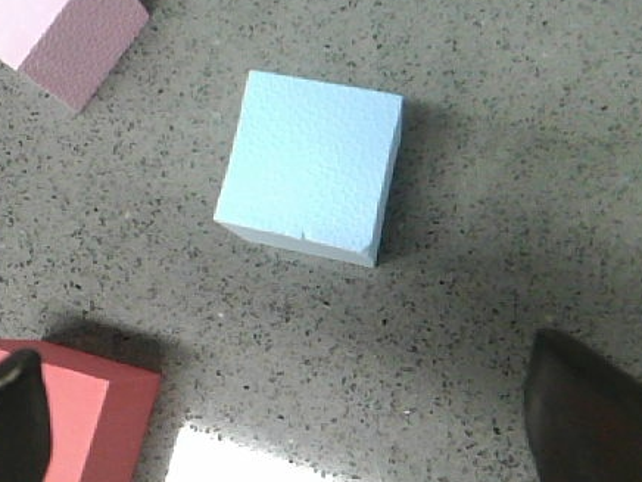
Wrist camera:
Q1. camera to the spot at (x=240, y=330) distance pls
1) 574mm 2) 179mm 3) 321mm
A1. 3) 321mm

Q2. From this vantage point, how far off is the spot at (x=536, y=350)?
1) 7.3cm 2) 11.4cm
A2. 2) 11.4cm

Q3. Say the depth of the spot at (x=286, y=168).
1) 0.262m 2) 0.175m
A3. 1) 0.262m

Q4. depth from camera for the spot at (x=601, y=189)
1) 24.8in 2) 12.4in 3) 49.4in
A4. 2) 12.4in

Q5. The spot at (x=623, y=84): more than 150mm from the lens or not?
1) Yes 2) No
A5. 1) Yes

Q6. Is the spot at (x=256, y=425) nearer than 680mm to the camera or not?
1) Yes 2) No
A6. 1) Yes

